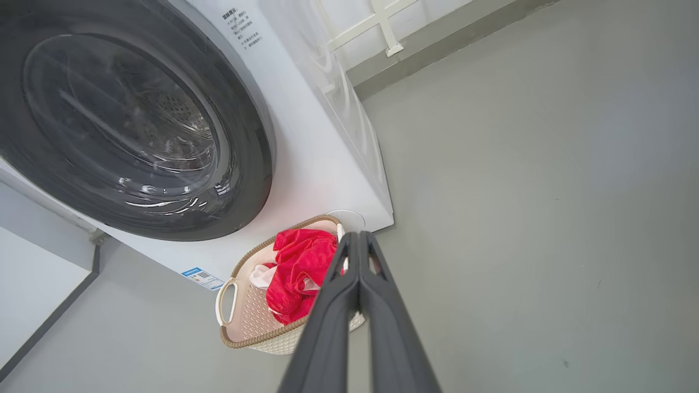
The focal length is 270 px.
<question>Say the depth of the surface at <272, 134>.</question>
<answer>approx. 44.5 centimeters</answer>
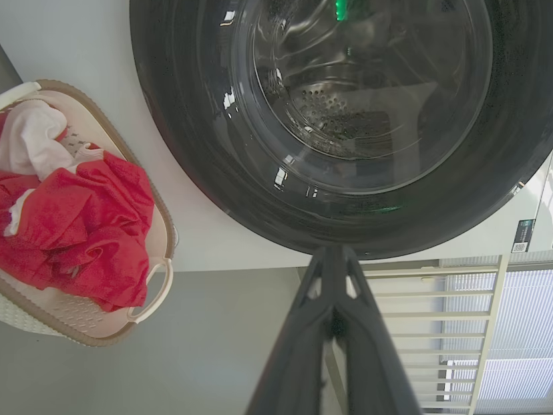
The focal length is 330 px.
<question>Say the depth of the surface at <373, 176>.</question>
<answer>approx. 46.5 centimeters</answer>
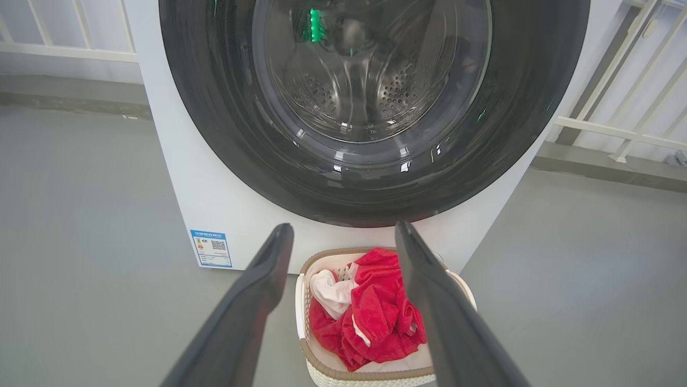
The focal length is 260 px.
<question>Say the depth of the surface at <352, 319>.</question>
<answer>approx. 43.1 centimeters</answer>
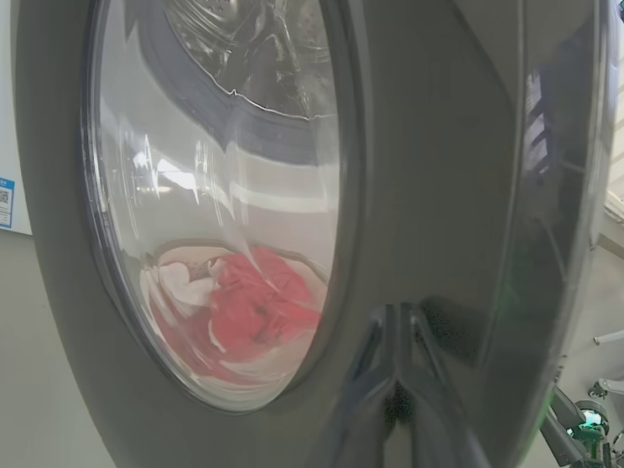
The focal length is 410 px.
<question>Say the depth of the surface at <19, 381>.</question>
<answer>approx. 56.8 centimeters</answer>
